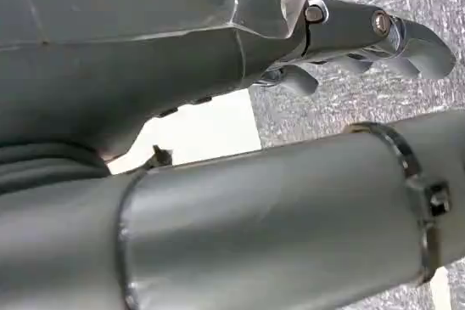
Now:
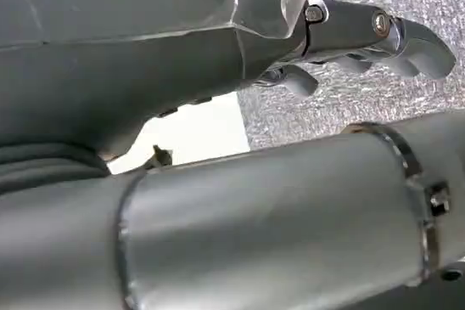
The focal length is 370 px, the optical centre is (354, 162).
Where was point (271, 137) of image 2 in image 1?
[284, 140]
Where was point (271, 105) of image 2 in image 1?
[284, 109]
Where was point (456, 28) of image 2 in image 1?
out of view
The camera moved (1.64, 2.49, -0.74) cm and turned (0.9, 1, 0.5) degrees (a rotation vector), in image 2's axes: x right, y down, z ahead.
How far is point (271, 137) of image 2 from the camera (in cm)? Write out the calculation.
Same point in image 1: (284, 140)
Lens distortion: small
Corrected for the turn = (284, 140) rotated by (-0.9, -1, -0.5) degrees = (277, 146)
Parallax in y = 146 - 137 = 9 px, too small to triangulate
Depth ≈ 91.2 cm
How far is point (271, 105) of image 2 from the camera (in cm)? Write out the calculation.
Same point in image 1: (284, 109)
Lens distortion: small
Corrected for the turn = (284, 109) rotated by (-0.9, -1, -0.5) degrees = (277, 115)
Parallax in y = 115 - 105 = 10 px
Pixels from centre = 115 - 162 = -47 px
Depth = (focal length * move down - pixels from centre * move ahead) / parallax = (370 * 2.49 - (-47) * (-0.74)) / 10 = (921.3 - 34.78) / 10 = 886.52 / 10 = 88.7 cm
